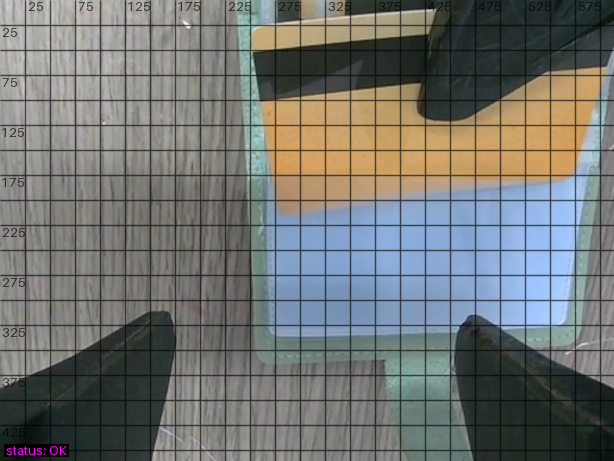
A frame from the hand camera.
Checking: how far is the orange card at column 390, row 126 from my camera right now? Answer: 0.151 meters
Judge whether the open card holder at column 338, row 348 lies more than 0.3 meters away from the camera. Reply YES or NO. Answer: NO
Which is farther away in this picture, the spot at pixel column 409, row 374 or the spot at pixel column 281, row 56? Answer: the spot at pixel column 409, row 374
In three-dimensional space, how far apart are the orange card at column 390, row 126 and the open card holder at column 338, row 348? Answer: 0.069 meters
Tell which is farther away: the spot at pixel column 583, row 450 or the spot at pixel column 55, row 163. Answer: the spot at pixel column 55, row 163
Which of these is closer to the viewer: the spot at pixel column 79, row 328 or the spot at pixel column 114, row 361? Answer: the spot at pixel column 114, row 361
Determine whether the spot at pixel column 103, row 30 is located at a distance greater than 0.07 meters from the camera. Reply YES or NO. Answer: YES
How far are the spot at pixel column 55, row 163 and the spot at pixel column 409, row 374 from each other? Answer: 0.122 meters
